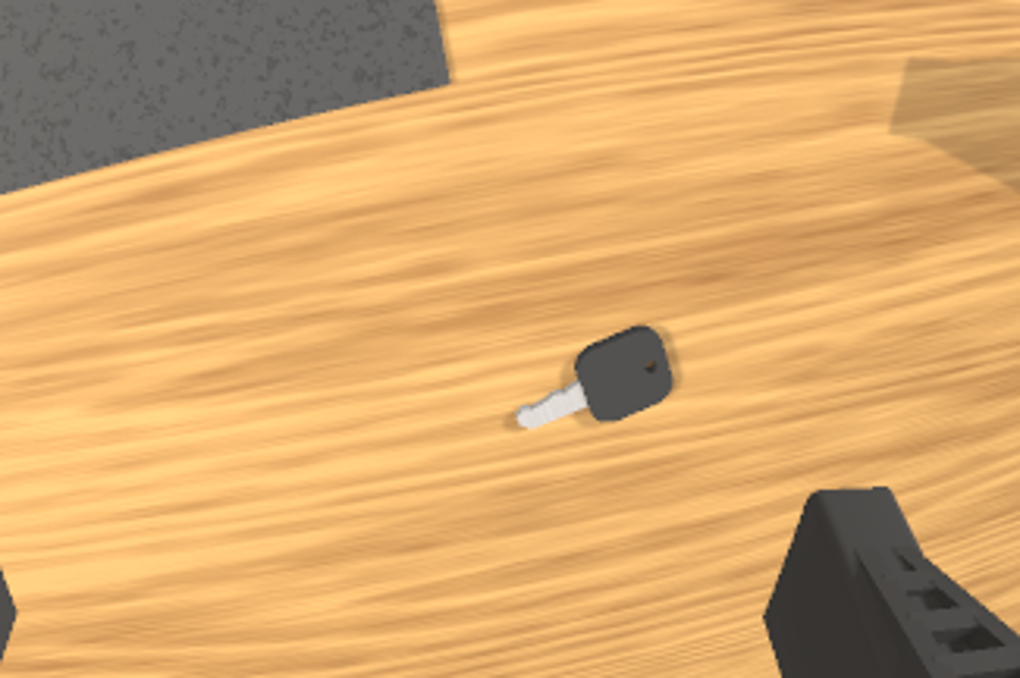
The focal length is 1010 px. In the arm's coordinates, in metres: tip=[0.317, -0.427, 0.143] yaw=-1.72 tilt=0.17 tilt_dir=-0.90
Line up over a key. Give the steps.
Key: at (610, 381)
Going straight down, the gripper lands at: (313, 112)
Error right in the image ≈ 0.084 m
Error up in the image ≈ -0.079 m
Image right, in the arm's axes = (cos(yaw), sin(yaw)) = (cos(-1.72), sin(-1.72)) = (-0.149, -0.989)
Image up, in the arm's axes = (-sin(yaw), cos(yaw)) = (0.989, -0.149)
Move = error right × image right + error up × image up = 0.084 × (-0.149, -0.989) + (-0.079) × (0.989, -0.149) = (-0.091, -0.071) m
New position = tip + move = (0.317, -0.427) + (-0.091, -0.071) = (0.226, -0.498) m
Distance to move = √((-0.091)² + (-0.071)²) = 0.115 m
Lined up to begin with (within 0.02 m)? 0.115 ≥ 0.02, so no
